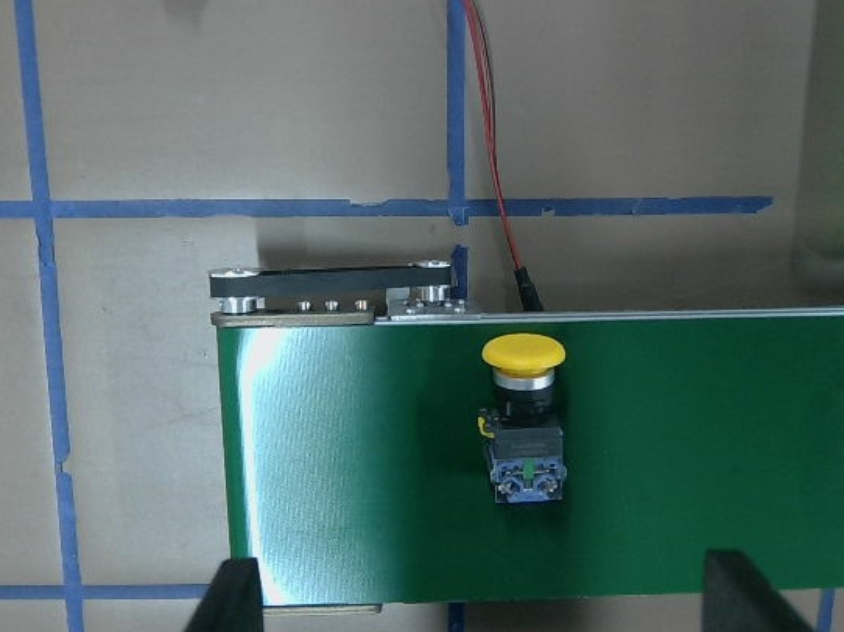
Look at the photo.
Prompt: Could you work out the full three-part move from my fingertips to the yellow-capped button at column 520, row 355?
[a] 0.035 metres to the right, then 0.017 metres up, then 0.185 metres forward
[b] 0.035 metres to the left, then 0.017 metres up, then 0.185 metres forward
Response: [a] 0.035 metres to the right, then 0.017 metres up, then 0.185 metres forward

